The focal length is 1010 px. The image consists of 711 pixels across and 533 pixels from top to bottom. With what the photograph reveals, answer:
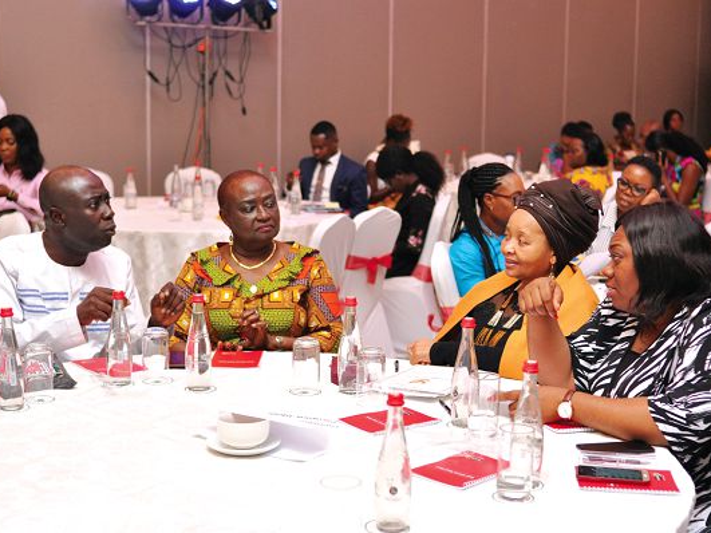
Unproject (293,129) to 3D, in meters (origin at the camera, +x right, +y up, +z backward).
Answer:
(-0.61, 1.35, -9.96)

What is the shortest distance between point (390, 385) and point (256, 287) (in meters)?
0.90

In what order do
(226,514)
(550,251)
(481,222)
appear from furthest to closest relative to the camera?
1. (481,222)
2. (550,251)
3. (226,514)

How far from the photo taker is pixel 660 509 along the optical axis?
1864 mm

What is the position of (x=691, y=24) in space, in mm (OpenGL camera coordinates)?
(4832, 3475, -14487)

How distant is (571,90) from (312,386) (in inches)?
427

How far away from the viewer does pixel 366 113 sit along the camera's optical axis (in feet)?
34.7

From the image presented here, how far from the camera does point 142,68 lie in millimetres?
8902

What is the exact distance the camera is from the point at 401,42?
1081 cm

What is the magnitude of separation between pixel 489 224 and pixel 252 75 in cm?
589

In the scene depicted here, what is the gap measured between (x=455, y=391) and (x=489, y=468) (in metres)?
0.39

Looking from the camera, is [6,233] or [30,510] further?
[6,233]

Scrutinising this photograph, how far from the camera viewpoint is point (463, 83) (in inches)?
454

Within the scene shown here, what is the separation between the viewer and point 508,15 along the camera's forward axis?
39.0ft

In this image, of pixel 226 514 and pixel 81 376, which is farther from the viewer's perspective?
pixel 81 376

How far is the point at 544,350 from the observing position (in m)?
2.57

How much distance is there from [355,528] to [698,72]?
47.0 ft

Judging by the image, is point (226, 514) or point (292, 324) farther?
point (292, 324)

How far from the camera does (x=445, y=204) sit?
6106 mm

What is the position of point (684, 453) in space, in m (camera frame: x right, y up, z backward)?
(0.73, -0.41, -2.23)

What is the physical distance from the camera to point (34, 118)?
8383 mm

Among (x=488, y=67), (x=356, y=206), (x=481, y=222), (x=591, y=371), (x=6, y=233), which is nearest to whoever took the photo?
(x=591, y=371)

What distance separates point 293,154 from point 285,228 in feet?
14.1
